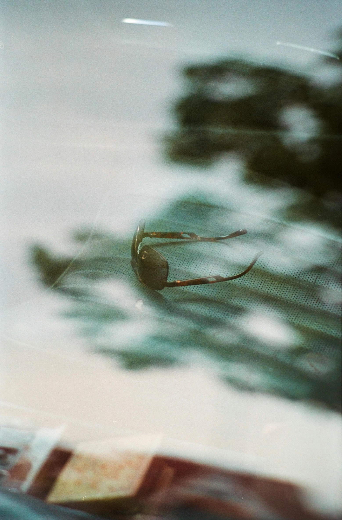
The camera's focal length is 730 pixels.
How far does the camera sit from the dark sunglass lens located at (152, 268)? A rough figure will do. The dark sunglass lens located at (152, 268) is at a depth of 880 mm.
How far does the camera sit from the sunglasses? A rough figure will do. The sunglasses is at a depth of 876 mm.
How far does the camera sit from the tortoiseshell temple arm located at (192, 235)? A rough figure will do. The tortoiseshell temple arm located at (192, 235) is at a depth of 878 mm.
